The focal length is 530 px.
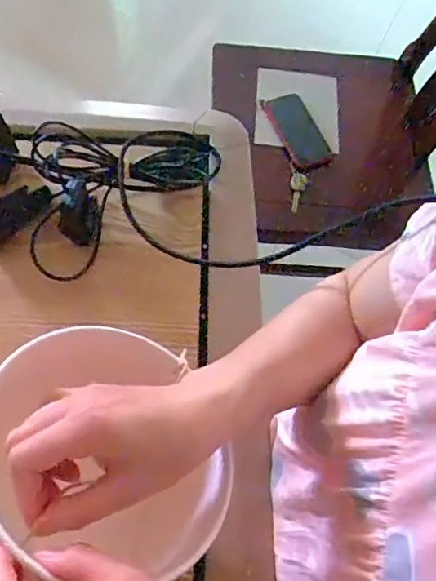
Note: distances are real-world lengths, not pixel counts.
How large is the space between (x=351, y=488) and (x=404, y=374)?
89 mm

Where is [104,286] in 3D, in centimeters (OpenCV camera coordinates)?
(-11.2, -0.4, 52.8)

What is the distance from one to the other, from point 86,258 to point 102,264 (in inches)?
0.65

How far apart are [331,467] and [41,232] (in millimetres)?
342

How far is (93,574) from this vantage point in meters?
0.274

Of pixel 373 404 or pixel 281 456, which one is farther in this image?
pixel 281 456

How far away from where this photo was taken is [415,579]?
1.016 ft

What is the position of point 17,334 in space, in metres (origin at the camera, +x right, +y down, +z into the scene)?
(-0.190, 0.041, 0.506)

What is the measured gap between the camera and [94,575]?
274 mm

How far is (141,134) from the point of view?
61.3 centimetres

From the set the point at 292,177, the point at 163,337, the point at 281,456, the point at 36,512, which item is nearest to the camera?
the point at 36,512

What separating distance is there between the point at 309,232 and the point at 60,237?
548 millimetres

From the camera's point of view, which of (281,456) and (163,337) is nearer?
(281,456)

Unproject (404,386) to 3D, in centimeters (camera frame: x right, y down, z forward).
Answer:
(11.3, 5.8, 33.1)

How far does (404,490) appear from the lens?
325 mm

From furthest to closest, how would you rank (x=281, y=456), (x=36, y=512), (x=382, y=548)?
(x=281, y=456)
(x=382, y=548)
(x=36, y=512)

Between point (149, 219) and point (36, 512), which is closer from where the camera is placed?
point (36, 512)

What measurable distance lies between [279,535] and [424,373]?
21.9 cm

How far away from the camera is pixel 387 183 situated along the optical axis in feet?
3.397

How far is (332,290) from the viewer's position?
442mm

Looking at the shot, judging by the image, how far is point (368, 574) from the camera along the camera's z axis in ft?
1.111

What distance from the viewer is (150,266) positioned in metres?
0.544

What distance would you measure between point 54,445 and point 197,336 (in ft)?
0.786
